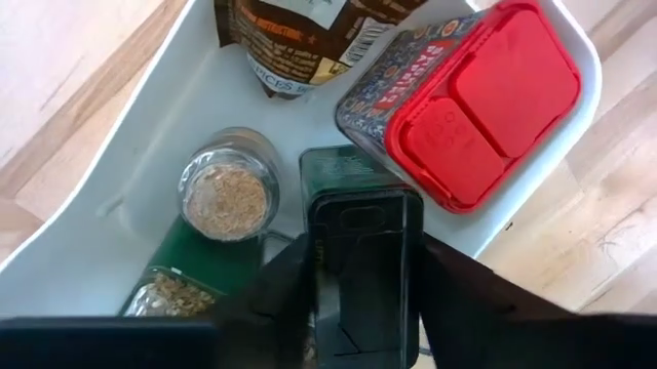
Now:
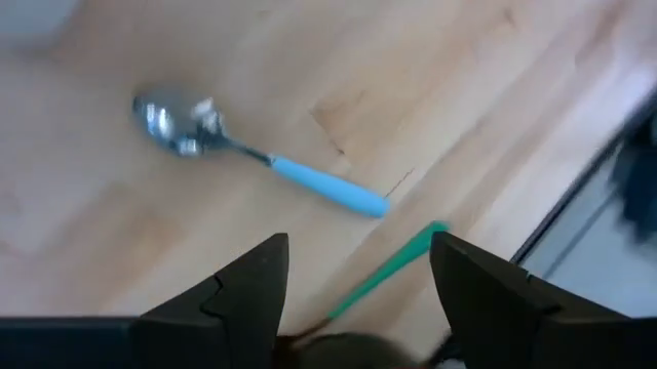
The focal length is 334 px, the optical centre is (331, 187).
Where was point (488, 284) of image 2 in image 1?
on the gripper
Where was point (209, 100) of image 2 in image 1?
hidden
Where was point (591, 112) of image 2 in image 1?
out of view
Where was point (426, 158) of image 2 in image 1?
hidden
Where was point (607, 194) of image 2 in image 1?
out of view
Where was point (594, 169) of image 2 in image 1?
out of view
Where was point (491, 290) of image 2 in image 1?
on the gripper
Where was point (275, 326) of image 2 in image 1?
on the gripper
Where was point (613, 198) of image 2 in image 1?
out of view
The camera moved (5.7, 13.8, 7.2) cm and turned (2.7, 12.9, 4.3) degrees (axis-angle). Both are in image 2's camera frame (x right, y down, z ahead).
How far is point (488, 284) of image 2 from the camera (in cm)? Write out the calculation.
In image 1: it moves with the camera, so can't triangulate
Depth ≈ 7.4 cm
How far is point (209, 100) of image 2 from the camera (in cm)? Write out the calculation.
In image 1: hidden, so can't triangulate
Depth ≈ 16.2 cm
